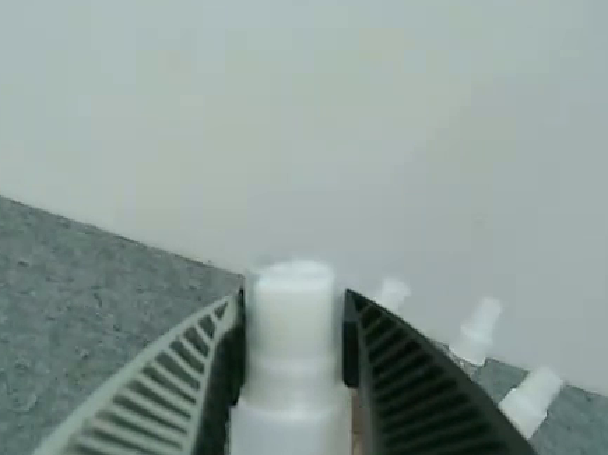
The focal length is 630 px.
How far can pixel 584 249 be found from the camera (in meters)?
0.576

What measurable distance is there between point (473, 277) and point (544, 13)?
23.8cm

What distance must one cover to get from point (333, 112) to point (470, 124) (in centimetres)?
11.2

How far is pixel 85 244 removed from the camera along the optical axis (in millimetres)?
469

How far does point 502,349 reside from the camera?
62.8cm

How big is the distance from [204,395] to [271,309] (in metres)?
0.024

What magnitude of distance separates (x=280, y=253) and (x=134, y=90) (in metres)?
0.176

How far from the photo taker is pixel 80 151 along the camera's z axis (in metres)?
0.463

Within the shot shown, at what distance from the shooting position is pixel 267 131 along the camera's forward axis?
18.69 inches

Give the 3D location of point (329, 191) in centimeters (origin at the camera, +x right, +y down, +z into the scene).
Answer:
(2.0, -2.9, 50.8)

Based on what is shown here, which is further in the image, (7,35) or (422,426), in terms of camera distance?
(7,35)

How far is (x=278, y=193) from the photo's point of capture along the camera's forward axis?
502 mm

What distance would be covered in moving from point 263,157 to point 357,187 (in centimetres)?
8.1

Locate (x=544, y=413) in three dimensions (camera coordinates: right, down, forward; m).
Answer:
(0.128, 0.099, 0.333)

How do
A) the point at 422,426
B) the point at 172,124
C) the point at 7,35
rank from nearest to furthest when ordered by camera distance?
the point at 422,426 < the point at 7,35 < the point at 172,124

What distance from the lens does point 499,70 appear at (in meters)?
0.474

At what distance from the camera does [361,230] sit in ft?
1.744

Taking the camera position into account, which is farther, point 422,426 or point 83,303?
point 83,303

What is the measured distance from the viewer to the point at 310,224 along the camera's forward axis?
52.1 centimetres

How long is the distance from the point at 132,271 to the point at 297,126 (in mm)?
162

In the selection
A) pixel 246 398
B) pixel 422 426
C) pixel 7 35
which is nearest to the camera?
pixel 422 426

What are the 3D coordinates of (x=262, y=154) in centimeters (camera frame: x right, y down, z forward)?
(-3.2, -5.6, 48.3)
